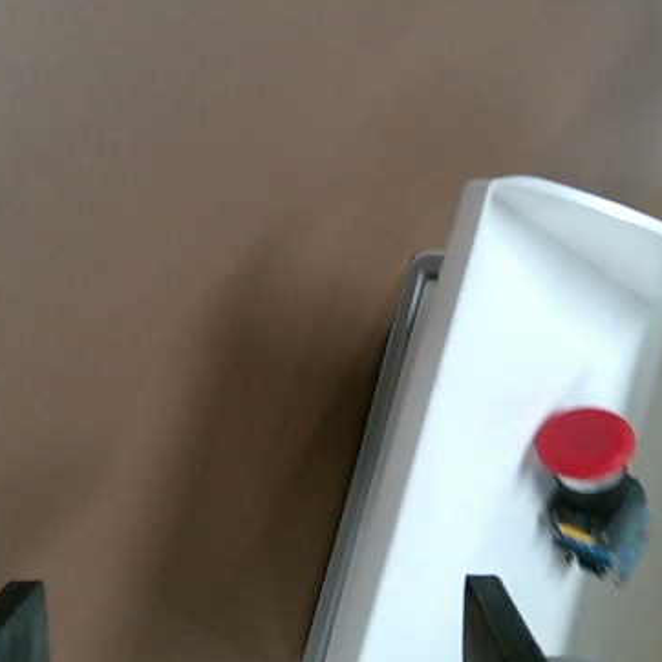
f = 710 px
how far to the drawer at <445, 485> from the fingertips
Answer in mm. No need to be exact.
129 mm
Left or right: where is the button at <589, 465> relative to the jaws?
right
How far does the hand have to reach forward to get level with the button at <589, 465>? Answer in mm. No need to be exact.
139 mm
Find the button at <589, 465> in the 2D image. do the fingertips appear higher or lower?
lower
